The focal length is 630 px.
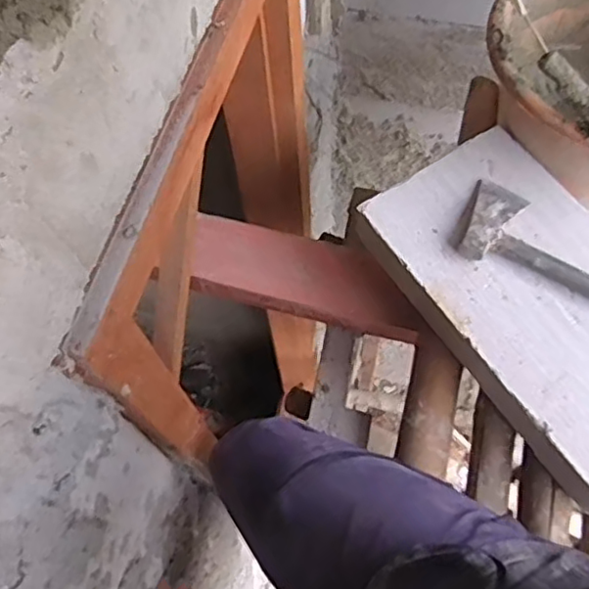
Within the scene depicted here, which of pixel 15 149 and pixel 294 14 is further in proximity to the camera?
pixel 294 14

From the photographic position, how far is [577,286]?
2.081 feet

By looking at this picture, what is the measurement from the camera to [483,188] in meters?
0.676

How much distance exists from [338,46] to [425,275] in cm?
56.9

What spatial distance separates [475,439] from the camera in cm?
71.2

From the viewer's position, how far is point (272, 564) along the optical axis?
25.31 inches

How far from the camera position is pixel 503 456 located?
0.692 metres

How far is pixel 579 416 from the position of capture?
2.004 feet

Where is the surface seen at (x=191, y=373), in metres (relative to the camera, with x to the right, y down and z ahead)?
(-0.397, 0.294, 2.434)

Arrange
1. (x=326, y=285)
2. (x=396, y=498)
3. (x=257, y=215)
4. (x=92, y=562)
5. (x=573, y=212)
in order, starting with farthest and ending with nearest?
(x=257, y=215), (x=326, y=285), (x=573, y=212), (x=396, y=498), (x=92, y=562)

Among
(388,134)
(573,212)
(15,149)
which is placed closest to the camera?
(15,149)

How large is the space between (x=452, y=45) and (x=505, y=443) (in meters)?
0.642

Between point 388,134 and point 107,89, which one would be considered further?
point 388,134

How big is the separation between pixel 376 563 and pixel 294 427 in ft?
0.531

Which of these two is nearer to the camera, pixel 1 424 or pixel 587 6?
pixel 1 424

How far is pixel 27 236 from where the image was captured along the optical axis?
31.2 cm

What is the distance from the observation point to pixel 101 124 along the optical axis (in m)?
0.353

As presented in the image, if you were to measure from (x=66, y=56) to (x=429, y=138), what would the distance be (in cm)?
98.3

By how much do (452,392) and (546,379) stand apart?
109 millimetres

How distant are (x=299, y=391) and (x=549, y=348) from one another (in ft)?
1.081

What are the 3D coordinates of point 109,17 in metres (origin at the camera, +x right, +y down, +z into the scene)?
(-0.105, -0.157, 0.337)

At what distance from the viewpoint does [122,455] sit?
1.751ft

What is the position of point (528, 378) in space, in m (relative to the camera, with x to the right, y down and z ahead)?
(0.227, 0.079, 0.623)
